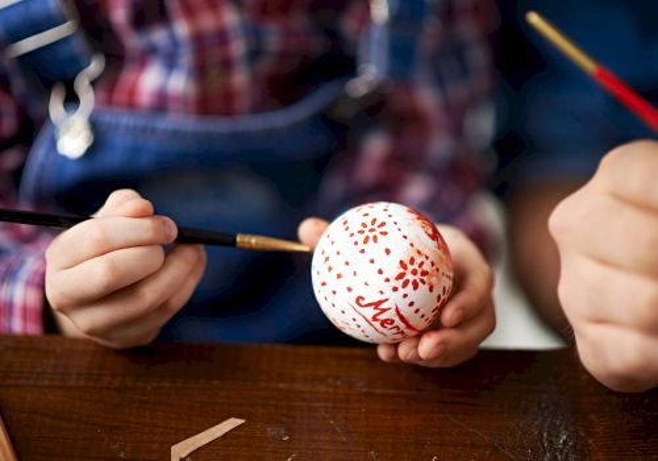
<question>Do you know how wide the white egg ornament at (382, 273) is, in cm? Tell me briefly.</question>
<answer>Just about 5.8 cm.</answer>
<question>Work out how long the metal buckle at (78, 117) is. (Unit: cm) Tell me briefly.</question>
<answer>Roughly 6.0 cm at its longest.</answer>
<question>Which one is less deep in the scene, the metal buckle at (78, 117) or the white egg ornament at (382, 273)? Answer in a sentence.</question>
<answer>It looks like the white egg ornament is nearer.</answer>
